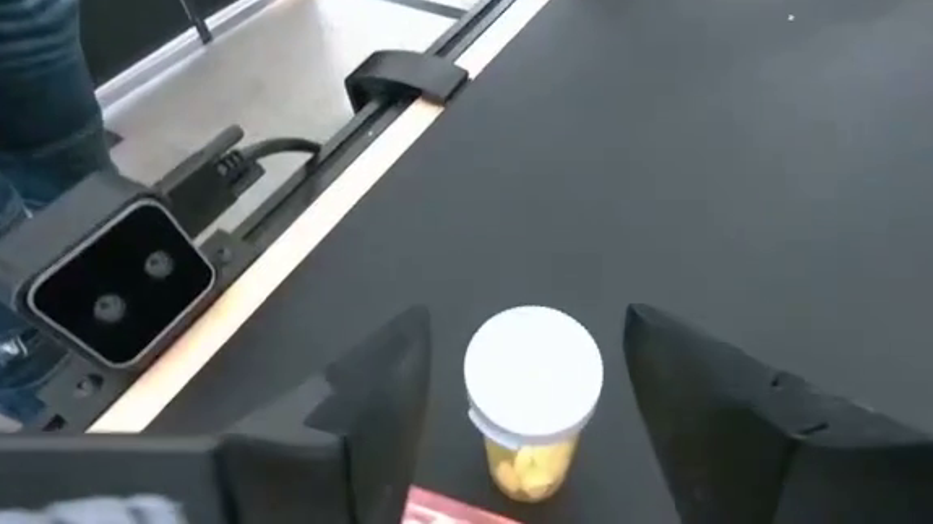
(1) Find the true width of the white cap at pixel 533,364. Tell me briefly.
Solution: Roughly 1.0 in.
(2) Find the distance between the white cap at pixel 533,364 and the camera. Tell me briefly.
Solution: I'd say 3.9 in.
